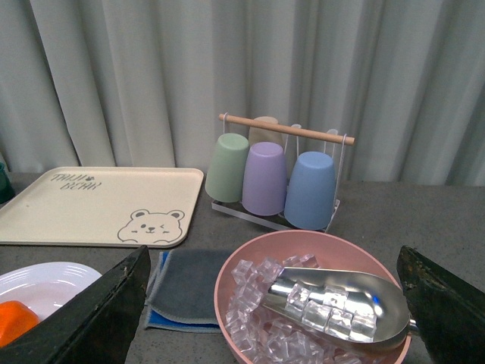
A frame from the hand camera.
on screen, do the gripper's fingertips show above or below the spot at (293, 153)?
below
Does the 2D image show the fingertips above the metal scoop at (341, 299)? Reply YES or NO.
YES
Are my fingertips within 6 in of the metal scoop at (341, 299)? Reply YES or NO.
NO
